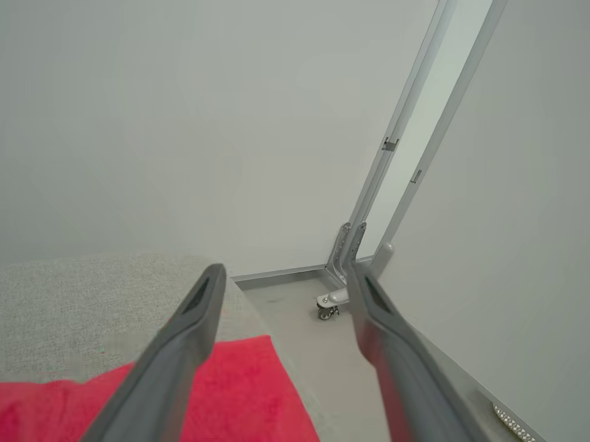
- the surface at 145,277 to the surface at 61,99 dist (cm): 33.6
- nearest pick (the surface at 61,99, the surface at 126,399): surface at 126,399
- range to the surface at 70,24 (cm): 41.3
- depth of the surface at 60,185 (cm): 49.2
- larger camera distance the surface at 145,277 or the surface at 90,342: surface at 145,277
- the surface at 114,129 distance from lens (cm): 49.8
